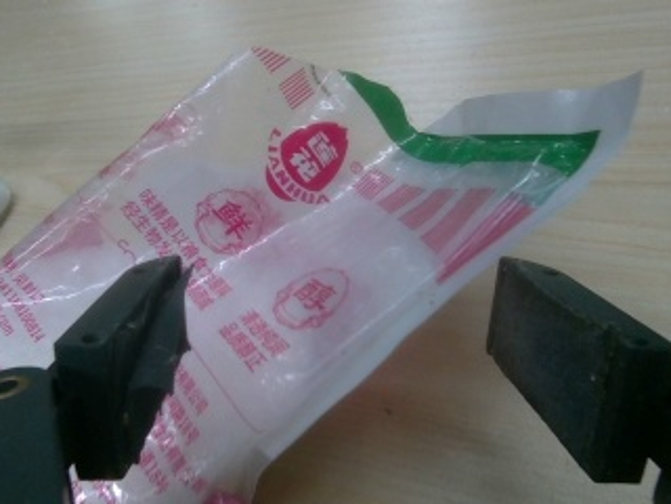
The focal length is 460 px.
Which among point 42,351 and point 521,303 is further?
point 42,351

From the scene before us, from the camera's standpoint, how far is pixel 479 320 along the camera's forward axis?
154 mm

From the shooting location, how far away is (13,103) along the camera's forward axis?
0.318 meters

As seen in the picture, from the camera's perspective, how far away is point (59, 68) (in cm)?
33.7

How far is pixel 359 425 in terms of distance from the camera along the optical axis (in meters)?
0.140

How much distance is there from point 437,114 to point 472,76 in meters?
0.032

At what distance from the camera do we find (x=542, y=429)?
0.431ft

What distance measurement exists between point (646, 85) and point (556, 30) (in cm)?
5.7

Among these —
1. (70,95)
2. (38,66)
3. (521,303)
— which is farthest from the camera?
(38,66)

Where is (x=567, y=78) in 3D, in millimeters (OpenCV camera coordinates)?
(104, -78, 215)

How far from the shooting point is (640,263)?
156 mm

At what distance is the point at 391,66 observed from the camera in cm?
24.8

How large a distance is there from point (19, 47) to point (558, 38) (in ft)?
1.407

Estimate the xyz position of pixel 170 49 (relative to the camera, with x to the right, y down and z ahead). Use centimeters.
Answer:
(-11.8, -14.5, 31.5)

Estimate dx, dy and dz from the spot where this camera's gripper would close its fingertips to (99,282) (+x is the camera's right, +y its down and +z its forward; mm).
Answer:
(-69, 3, 17)

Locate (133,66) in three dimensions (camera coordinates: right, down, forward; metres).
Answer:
(-0.144, -0.132, 0.312)

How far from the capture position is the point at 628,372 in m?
0.067

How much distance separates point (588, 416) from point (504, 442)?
63mm

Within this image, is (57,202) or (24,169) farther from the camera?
(24,169)

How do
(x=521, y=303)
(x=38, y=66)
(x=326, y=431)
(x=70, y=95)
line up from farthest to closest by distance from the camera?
(x=38, y=66) → (x=70, y=95) → (x=326, y=431) → (x=521, y=303)

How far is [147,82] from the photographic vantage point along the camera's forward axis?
293 millimetres

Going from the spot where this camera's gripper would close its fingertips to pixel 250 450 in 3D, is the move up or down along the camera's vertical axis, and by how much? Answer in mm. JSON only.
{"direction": "down", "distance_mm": 42}

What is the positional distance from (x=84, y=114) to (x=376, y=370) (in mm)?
258

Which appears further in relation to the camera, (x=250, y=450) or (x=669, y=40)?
(x=669, y=40)

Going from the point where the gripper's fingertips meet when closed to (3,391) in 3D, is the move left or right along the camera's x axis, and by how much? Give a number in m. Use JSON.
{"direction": "left", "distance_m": 0.045}

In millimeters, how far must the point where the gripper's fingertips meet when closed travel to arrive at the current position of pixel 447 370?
58

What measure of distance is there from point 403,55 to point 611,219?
140 mm
